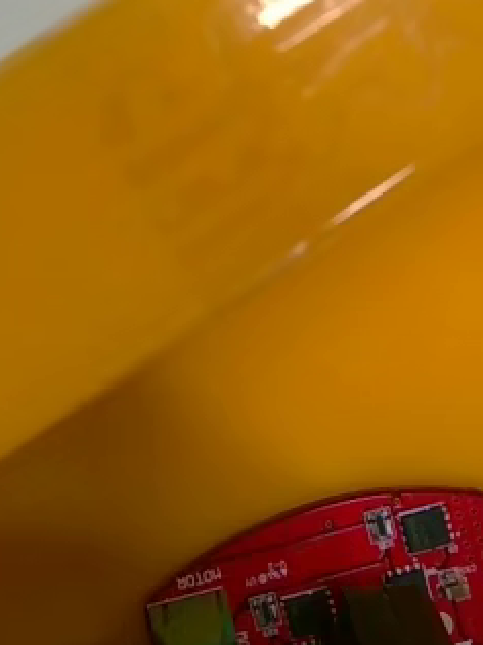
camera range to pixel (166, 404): 0.106 metres.
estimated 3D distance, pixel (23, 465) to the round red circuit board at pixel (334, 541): 0.042 metres.
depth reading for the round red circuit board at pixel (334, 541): 0.112 metres.
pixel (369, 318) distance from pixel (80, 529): 0.047 metres.
